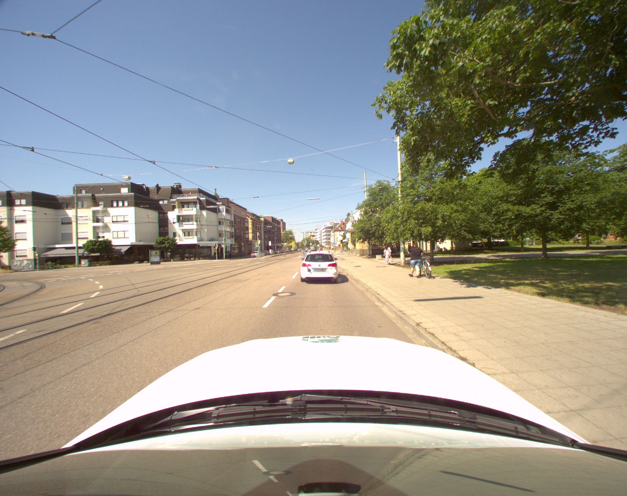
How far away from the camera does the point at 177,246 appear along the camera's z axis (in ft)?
165

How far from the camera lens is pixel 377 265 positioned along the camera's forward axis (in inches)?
719

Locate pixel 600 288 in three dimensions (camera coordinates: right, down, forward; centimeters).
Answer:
(749, 108, 621)

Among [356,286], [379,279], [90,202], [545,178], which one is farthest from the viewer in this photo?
[90,202]

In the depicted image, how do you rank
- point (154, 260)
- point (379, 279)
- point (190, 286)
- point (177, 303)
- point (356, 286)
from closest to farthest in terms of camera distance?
point (177, 303), point (356, 286), point (379, 279), point (190, 286), point (154, 260)

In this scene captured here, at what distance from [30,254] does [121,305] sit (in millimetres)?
51333

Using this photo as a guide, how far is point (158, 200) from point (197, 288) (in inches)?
1878

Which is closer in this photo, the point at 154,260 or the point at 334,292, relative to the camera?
the point at 334,292

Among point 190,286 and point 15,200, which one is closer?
point 190,286

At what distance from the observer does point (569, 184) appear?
15.3m

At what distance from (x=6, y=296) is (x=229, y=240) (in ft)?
149

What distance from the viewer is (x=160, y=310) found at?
21.6 ft

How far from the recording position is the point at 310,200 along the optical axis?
3522 cm

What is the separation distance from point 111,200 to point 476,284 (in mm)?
55002

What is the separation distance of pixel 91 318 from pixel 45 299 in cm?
554

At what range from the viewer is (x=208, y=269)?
71.5ft

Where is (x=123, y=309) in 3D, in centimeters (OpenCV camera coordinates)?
(-580, 185, 702)

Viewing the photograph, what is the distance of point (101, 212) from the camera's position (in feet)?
137

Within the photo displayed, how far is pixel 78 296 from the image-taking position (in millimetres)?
9569

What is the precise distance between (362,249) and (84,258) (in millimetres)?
48833

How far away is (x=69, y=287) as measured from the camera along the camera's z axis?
487 inches

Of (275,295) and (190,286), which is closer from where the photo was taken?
(275,295)

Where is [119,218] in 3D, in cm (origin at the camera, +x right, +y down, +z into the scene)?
(-3540, -488, 4183)
